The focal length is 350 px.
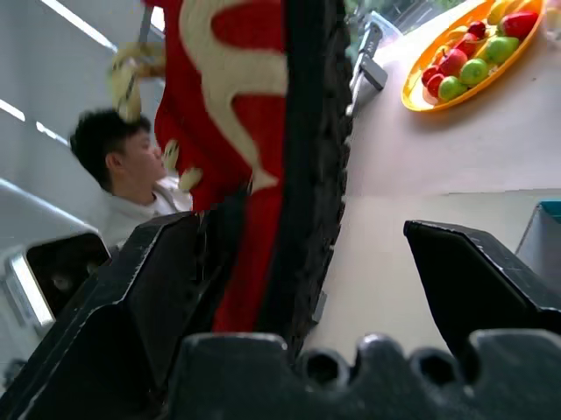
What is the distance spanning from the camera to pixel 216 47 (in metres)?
0.094

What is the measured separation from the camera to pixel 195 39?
96 mm

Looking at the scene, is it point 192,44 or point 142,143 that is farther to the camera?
point 142,143

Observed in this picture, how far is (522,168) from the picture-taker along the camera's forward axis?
322 millimetres

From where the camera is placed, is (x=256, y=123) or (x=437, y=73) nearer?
(x=256, y=123)

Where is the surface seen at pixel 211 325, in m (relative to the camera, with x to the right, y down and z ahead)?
(-0.018, 0.032, 0.097)

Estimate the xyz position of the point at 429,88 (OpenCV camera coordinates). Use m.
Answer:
(0.215, -0.170, 0.484)

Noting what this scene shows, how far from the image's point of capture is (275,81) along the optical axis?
8.8cm

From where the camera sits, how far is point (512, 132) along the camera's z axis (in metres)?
0.356

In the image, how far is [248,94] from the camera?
94 mm

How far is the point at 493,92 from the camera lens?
413 mm

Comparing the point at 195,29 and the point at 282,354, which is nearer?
the point at 282,354

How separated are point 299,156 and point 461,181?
1.131 ft

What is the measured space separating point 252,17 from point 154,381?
8.5 cm

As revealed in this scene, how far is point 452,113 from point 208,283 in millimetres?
460

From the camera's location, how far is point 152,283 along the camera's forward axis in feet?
0.221
